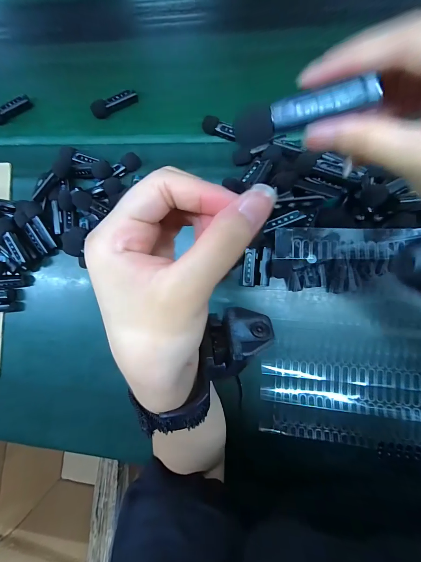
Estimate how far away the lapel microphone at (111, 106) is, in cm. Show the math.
Opposite edges: (92, 114), (136, 92)
Physical size across the line of sight ≈ 6.6 cm
Size in the image = √((136 - 92)² + (114 - 92)²) = 49 px
Focal length ≈ 270 px
Depth = focal length × physical size / size in the image = 270 × 6.6 / 49 = 36.4 cm
